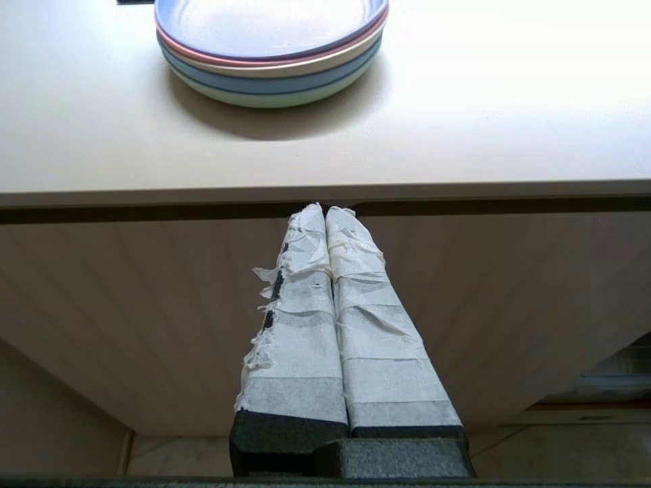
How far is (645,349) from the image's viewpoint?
33.70 inches

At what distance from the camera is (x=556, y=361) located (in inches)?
25.26

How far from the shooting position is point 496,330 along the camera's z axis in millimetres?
529

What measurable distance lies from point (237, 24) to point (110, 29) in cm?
14.4

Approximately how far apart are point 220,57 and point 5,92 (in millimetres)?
202

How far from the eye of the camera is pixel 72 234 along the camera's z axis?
32.3 centimetres

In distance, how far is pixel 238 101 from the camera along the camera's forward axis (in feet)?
1.048

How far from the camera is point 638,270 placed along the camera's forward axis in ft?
1.384

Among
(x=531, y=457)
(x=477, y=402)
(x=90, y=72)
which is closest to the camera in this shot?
(x=90, y=72)

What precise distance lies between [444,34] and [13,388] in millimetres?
666

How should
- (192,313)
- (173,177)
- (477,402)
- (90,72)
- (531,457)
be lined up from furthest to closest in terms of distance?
(531,457), (477,402), (192,313), (90,72), (173,177)

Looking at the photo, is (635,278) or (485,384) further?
(485,384)

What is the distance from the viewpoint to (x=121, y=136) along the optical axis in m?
0.320

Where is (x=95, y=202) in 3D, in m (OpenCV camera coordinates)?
(-0.162, -0.029, 0.297)

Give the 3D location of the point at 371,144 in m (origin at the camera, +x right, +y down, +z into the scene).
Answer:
(0.032, -0.072, 0.324)

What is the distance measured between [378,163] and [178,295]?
0.228 metres

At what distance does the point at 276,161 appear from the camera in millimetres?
311

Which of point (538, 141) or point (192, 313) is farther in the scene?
point (192, 313)

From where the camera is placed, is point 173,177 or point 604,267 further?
point 604,267

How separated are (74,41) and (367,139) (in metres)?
0.292

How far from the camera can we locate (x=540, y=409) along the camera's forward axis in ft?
3.198

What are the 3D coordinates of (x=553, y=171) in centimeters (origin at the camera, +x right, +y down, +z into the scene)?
(15.5, -4.9, 31.5)

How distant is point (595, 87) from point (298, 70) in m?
0.241
